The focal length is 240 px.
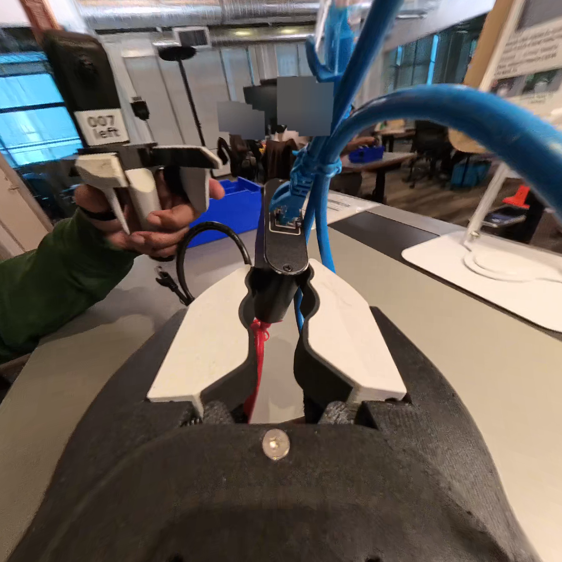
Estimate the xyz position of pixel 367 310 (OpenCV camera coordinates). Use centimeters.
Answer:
(3.4, 1.1, 9.2)

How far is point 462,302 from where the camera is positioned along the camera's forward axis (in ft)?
0.990

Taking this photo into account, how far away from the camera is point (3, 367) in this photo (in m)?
0.464

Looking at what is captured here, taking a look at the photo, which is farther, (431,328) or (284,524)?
(431,328)

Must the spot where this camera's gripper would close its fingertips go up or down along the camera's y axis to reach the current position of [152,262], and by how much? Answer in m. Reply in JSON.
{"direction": "up", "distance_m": 0.033}

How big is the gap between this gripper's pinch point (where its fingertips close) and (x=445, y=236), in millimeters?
436

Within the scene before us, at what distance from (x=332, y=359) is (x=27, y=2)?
129.69 inches

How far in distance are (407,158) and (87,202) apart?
2751 mm

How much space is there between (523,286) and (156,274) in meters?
0.595

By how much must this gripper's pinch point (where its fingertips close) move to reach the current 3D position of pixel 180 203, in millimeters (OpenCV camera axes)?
(-104, -72, 103)

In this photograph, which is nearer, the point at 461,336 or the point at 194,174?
the point at 194,174

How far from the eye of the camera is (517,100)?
312 mm

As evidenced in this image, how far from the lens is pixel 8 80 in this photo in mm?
3958

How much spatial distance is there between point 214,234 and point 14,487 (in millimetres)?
486

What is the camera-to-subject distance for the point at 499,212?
168.6cm

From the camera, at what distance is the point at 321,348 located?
0.076m

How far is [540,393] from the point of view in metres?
0.201

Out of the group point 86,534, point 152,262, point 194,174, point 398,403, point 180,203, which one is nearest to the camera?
point 86,534

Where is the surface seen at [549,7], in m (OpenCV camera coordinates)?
(0.314, -0.320, 0.276)

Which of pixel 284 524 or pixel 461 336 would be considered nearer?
pixel 284 524

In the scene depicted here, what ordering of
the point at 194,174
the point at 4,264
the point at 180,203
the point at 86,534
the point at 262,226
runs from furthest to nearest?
1. the point at 4,264
2. the point at 180,203
3. the point at 194,174
4. the point at 262,226
5. the point at 86,534

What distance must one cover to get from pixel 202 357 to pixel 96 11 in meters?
5.740

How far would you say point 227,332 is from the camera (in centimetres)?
8.2

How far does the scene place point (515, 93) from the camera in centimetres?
31.2

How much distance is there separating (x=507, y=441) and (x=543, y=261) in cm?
29.7

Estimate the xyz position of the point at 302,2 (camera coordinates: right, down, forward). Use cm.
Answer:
(38.3, -496.4, 420.2)

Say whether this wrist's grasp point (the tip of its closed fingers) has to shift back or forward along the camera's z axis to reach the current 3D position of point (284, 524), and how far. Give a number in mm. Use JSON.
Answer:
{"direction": "back", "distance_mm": 104}
